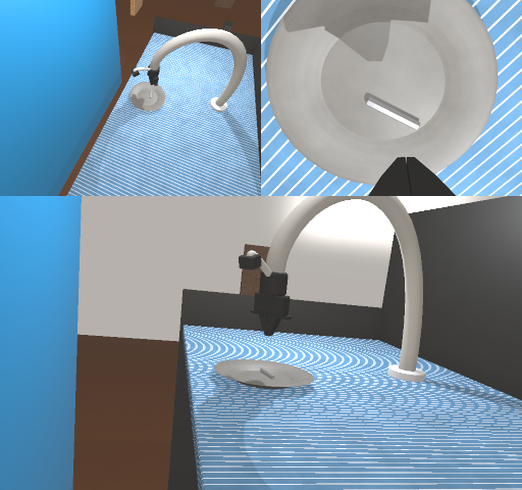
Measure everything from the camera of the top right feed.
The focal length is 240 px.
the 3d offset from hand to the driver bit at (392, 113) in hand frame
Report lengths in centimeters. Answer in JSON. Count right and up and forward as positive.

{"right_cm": -0.8, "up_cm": 0.4, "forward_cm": 7.9}

